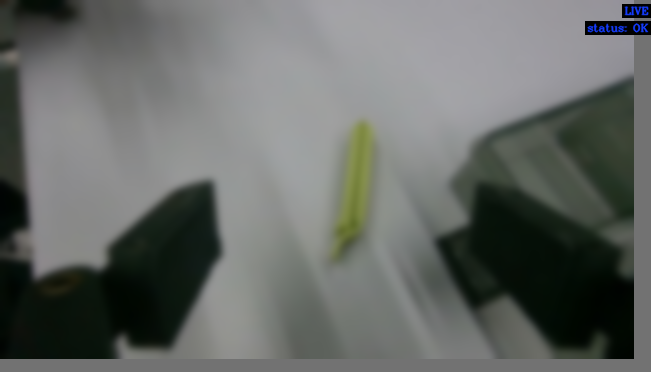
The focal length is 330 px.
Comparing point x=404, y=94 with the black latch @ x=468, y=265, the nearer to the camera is the black latch @ x=468, y=265.
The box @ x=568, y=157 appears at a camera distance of 158 mm.
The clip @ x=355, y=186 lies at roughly 142 mm from the camera.
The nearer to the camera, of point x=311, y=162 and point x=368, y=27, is point x=311, y=162.
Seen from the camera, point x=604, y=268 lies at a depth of 60 mm.
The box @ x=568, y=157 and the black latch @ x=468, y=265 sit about 90 mm from each other.
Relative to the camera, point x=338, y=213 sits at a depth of 150 mm.
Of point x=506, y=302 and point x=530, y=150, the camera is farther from point x=530, y=150.
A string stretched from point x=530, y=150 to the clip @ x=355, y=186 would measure 93 mm.
